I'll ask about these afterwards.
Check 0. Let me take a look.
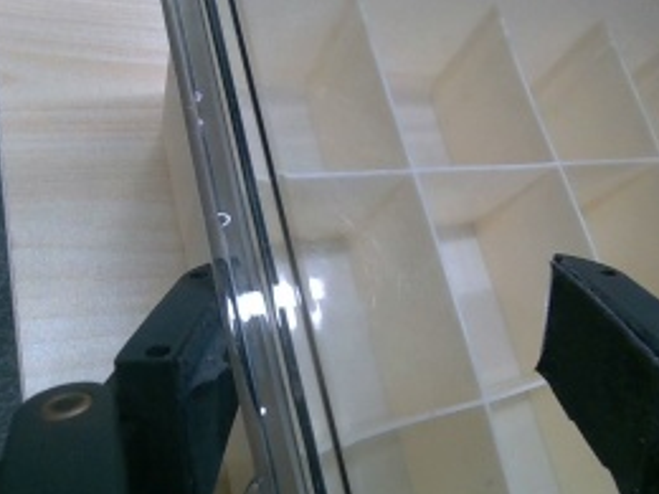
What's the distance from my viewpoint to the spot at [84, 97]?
0.176 m
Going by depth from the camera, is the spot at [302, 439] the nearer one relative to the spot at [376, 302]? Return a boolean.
true
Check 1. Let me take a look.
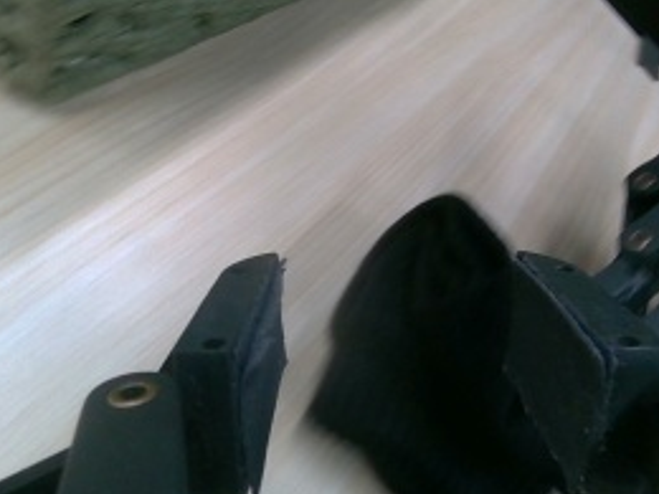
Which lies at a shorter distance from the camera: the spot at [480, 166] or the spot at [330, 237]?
the spot at [330, 237]
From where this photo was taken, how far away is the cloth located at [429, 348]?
0.153 m
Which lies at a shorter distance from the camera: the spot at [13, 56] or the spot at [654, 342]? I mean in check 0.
the spot at [654, 342]
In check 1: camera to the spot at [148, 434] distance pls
0.059 m
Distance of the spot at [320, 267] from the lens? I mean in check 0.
0.181 m
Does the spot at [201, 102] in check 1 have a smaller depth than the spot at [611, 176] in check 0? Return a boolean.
true
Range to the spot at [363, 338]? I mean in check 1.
0.150 m
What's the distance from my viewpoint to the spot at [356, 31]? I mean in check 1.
0.221 m
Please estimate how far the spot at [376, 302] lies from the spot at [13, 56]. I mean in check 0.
0.135 m
